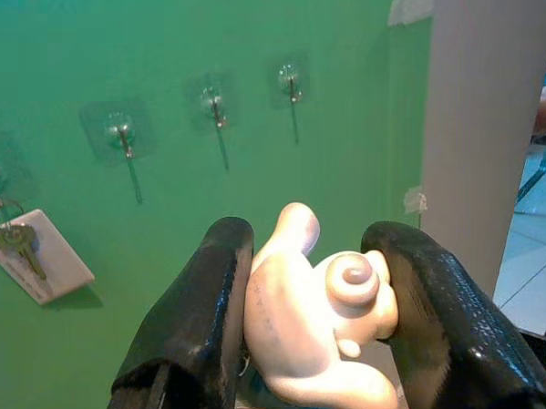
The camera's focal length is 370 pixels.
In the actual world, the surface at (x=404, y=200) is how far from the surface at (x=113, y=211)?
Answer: 42.9 centimetres
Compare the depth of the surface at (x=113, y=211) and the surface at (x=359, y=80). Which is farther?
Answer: The surface at (x=359, y=80)
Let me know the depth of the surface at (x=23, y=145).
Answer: 27.9 centimetres
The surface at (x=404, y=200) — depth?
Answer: 58.2 centimetres
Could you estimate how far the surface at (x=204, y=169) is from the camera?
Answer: 36.8 centimetres
